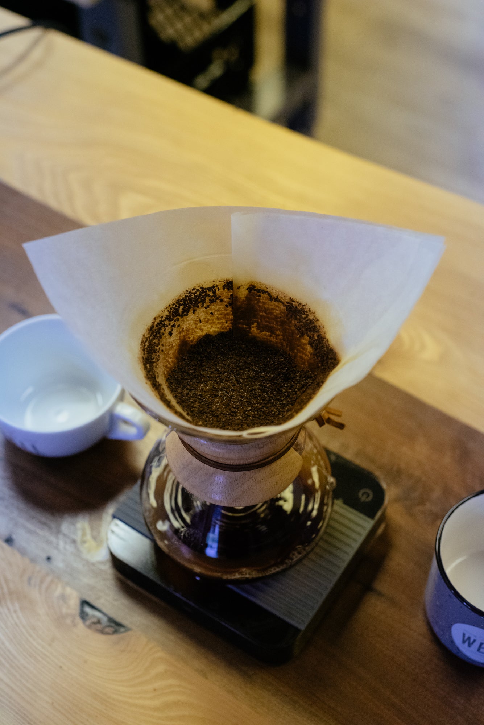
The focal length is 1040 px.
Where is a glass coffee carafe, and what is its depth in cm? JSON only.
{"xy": [238, 525], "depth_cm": 65.7}
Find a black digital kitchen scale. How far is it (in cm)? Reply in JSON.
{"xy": [271, 596], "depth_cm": 64.6}
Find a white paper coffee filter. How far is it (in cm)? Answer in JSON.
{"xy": [244, 250], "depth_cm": 60.2}
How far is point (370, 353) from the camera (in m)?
0.54
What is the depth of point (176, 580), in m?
0.66
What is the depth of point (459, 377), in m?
0.79
